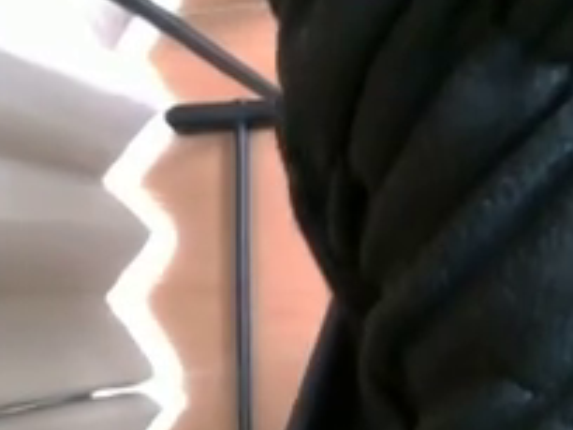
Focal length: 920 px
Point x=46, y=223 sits 116.3 cm from the camera.
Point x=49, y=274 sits 120.3 cm from the camera.
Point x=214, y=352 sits 140.9 cm from the camera.
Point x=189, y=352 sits 142.5 cm from the camera.
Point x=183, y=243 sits 144.2 cm from the camera.
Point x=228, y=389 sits 139.6 cm from the camera.
